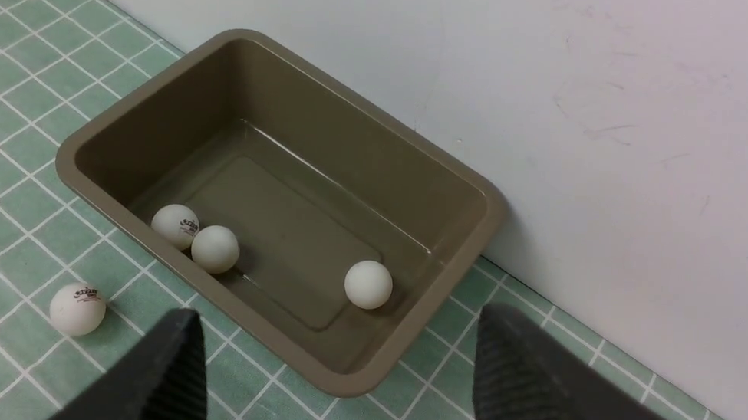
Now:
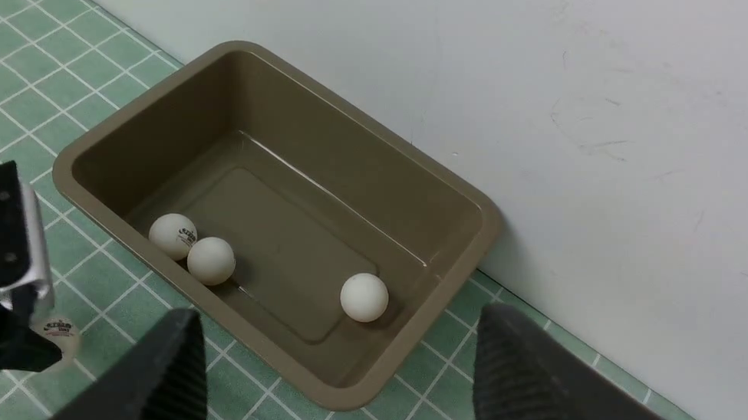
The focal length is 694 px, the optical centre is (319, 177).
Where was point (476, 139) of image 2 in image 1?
[479, 125]
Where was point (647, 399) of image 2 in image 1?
[648, 390]
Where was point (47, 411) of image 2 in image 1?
[54, 401]
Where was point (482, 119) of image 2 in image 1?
[486, 106]
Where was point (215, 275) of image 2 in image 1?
[219, 264]
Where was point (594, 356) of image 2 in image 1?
[598, 342]
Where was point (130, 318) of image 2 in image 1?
[135, 307]
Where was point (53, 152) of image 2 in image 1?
[56, 142]
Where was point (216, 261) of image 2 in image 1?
[220, 250]
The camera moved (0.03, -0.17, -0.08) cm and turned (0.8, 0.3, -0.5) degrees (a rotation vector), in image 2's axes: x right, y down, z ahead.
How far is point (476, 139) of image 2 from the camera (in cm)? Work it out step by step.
In image 1: (479, 125)
Lens distortion: small
Corrected for the turn = (479, 125) rotated by (-0.8, -0.3, 0.5) degrees = (475, 136)
Disparity in y = 136 - 139 = -3 px, too small to triangulate
Depth ≈ 54.8 cm
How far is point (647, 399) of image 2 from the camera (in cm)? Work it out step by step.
In image 1: (648, 390)
Lens distortion: small
Corrected for the turn = (648, 390) rotated by (-0.8, -0.3, 0.5) degrees = (643, 403)
Disparity in x = 643 - 647 = -4 px, too small to triangulate
Depth ≈ 58.5 cm
